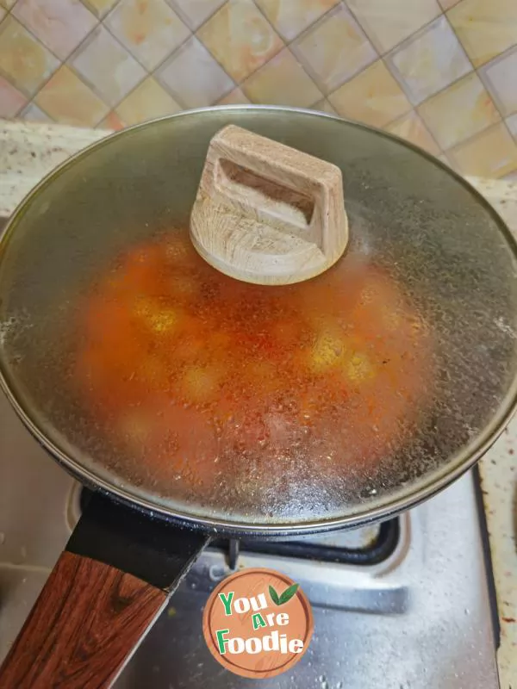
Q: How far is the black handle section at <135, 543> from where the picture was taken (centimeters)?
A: 38.8
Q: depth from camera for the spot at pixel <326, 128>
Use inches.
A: 19.9
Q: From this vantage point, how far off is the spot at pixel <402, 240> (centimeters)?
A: 44.1
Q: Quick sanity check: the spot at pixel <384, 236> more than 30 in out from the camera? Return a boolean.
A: false
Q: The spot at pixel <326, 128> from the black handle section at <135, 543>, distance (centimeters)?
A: 26.6
